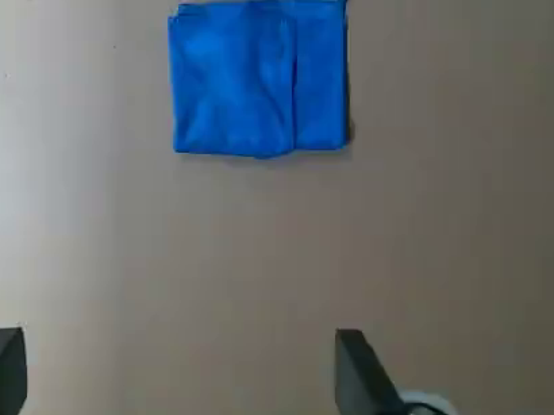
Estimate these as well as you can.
Operator: Find the gripper displacement, left-right and up-down in the camera view, that aligns it with the small bright blue dishcloth @ (257,66). Roughly is fine. Tell me briefly.
Robot: It needs 5 centimeters to the right and 9 centimeters up.
Operator: remaining end effector advance to the small bright blue dishcloth @ (257,66)? Roughly is fine. Tell me briefly.
Robot: Still 36 centimeters.
